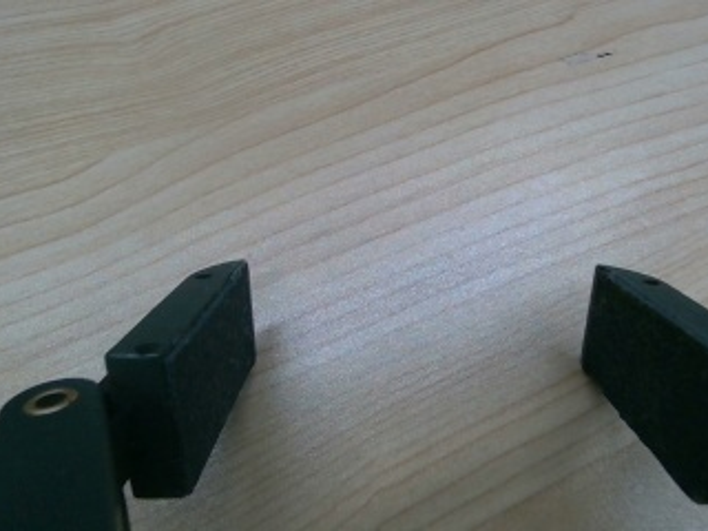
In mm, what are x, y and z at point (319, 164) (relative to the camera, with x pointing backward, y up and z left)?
(-136, 28, 9)

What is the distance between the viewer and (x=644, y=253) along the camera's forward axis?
4.71 inches

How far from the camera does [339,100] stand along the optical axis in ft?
0.48

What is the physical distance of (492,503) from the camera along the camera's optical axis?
0.10 m

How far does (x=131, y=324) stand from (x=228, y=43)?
0.10m

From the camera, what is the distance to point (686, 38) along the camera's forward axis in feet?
0.51

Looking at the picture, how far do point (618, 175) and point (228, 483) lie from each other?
126 millimetres

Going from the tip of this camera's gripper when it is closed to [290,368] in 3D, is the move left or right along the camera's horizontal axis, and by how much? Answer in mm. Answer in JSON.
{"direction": "left", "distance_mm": 29}

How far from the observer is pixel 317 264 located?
12.1 cm

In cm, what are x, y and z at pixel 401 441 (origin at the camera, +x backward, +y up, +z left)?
(-10.2, -3.7, -1.0)

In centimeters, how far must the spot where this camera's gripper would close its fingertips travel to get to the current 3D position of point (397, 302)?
0.5

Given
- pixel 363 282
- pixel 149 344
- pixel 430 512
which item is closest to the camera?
pixel 149 344

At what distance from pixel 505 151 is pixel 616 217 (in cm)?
3.5

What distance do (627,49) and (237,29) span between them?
0.426ft

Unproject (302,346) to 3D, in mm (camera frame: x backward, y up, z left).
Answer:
(-112, -19, 12)

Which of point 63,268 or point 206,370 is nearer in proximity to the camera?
point 206,370

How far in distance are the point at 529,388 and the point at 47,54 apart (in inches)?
6.97

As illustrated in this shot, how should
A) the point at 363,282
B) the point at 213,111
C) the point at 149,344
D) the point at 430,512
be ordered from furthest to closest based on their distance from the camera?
the point at 213,111, the point at 363,282, the point at 430,512, the point at 149,344

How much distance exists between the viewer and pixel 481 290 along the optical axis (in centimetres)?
11.7

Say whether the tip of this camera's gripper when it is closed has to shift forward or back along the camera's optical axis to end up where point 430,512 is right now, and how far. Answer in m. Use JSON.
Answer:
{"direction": "back", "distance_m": 0.018}

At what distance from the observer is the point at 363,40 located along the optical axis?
159mm

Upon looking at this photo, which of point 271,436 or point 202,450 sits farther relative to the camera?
point 271,436

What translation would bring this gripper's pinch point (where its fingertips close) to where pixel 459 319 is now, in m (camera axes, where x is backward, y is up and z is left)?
(-0.001, -0.005, -0.011)

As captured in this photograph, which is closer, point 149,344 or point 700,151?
point 149,344

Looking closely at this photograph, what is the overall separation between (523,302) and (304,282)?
54mm

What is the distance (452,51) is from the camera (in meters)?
0.15

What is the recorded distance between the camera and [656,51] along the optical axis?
15.3 cm
